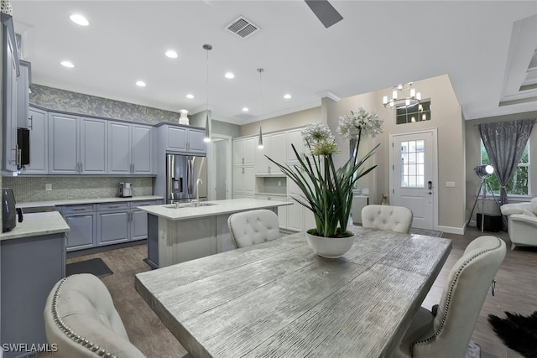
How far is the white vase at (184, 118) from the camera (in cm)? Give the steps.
Endpoints: (184, 109), (184, 125)
True span ≈ 33.3 cm
Span in the image = 125 − 109 = 16 px
Focal length ≈ 240 px
Depth = focal length × true span ÷ span in the image = 240 × 33.3 ÷ 16 = 499.5 cm
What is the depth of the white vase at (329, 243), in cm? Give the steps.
Endpoints: (305, 236), (354, 240)
True span ≈ 27.4 cm
Span in the image = √((354 − 305)² + (240 − 236)²) = 49 px
Depth = focal length × true span ÷ span in the image = 240 × 27.4 ÷ 49 = 134.2 cm
